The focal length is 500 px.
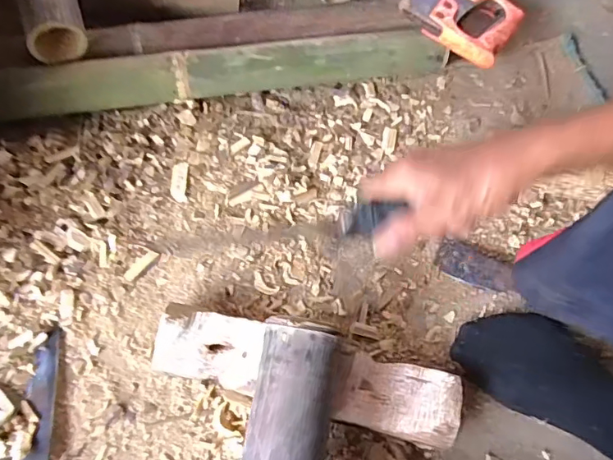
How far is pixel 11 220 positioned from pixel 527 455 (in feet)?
2.062

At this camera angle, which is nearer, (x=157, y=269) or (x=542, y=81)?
(x=157, y=269)

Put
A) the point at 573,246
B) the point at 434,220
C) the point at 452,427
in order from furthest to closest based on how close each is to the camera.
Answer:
the point at 452,427 > the point at 434,220 > the point at 573,246

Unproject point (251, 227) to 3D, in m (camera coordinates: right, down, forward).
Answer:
(-0.067, -0.003, 0.606)

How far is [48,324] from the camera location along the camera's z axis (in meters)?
0.535

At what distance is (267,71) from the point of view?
65.4 centimetres

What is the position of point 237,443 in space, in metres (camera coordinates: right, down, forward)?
(-0.069, 0.214, 0.499)

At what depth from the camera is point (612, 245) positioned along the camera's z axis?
0.334 metres

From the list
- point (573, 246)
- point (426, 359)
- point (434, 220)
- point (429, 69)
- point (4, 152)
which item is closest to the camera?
point (573, 246)

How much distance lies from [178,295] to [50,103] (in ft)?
0.979

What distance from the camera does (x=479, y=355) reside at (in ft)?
1.763

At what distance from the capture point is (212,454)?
0.496 metres

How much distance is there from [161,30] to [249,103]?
0.487 ft

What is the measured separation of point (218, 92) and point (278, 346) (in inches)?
14.84

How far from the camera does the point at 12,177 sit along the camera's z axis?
1.986 ft

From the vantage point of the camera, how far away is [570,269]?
0.344 meters

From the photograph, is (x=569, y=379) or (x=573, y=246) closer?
(x=573, y=246)

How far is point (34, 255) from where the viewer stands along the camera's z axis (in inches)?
22.38

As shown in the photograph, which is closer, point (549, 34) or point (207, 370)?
point (207, 370)

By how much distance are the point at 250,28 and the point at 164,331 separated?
1.383ft

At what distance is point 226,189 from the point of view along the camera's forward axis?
0.624 m

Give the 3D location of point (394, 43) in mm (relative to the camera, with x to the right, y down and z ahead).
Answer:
(117, -250, 682)

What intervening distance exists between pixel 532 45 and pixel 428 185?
0.492 meters
